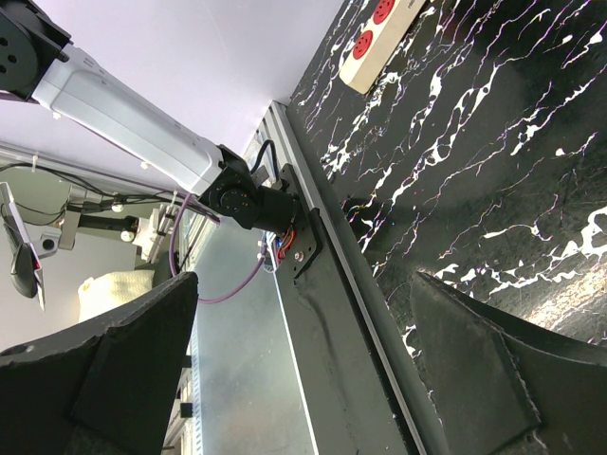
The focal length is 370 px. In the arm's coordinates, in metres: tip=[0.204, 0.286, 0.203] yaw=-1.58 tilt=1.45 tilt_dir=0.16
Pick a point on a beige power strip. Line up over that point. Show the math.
Beige power strip: pixel (384, 30)
Where the gripper would land: (540, 337)
Offset right in the image ~ -0.054 m
Offset up in the image ~ 0.364 m
Image right, in the arm's axes = (cos(yaw), sin(yaw)) = (cos(-1.58), sin(-1.58)) = (-0.009, -1.000)
Image up, in the arm's axes = (-sin(yaw), cos(yaw)) = (1.000, -0.009)
Move = offset right * image right + offset up * image up = -0.054 * (-0.009, -1.000) + 0.364 * (1.000, -0.009) = (0.364, 0.051) m
New position = tip + move = (0.204, 0.286) + (0.364, 0.051) = (0.568, 0.337) m
Length of the move = sqrt(0.364**2 + 0.051**2) = 0.368 m
Lined up already (within 0.02 m)? 0.368 >= 0.02, so no
